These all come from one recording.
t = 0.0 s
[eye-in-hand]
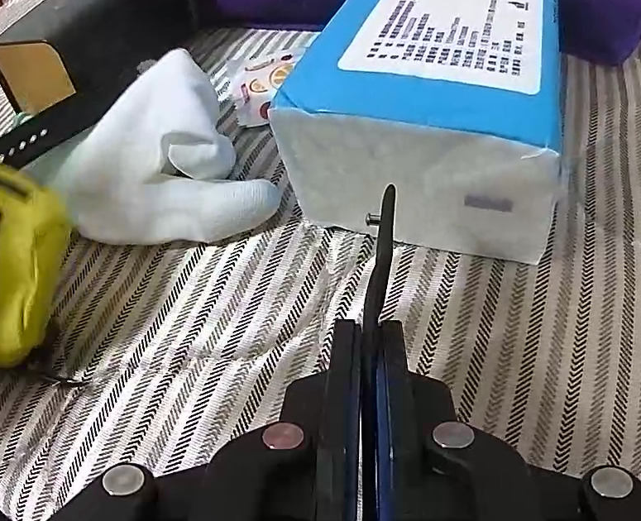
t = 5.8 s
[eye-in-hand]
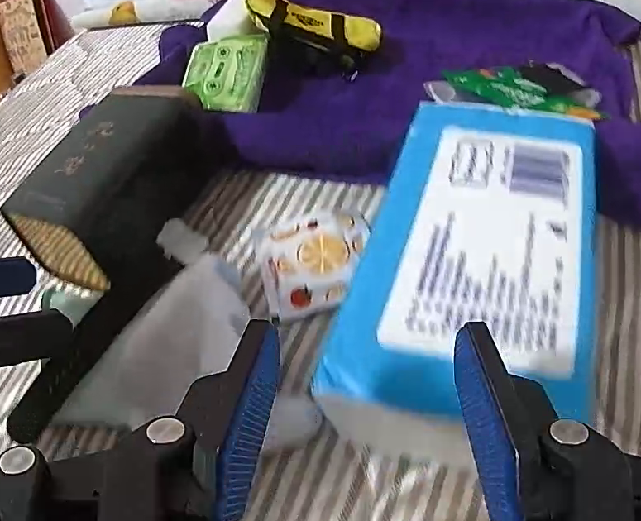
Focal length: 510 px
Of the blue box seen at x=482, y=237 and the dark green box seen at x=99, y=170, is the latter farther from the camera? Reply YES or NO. YES
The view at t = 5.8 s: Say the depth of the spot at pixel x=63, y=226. 9 in
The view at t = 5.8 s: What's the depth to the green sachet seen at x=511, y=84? 12 in
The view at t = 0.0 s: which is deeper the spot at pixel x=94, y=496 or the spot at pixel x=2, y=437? The spot at pixel x=2, y=437
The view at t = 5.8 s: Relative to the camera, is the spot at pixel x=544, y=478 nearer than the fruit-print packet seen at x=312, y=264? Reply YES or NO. YES
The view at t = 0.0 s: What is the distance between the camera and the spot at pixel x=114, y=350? 7 in
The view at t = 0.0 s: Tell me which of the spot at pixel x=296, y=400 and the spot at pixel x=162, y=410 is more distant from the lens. The spot at pixel x=162, y=410
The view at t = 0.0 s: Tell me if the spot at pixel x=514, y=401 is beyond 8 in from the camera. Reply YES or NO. NO
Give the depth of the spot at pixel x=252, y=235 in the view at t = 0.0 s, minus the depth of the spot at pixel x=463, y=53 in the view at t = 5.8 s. -6 in
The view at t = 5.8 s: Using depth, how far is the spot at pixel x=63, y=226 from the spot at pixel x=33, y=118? 12 in
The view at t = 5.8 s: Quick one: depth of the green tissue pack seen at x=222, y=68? 13 in
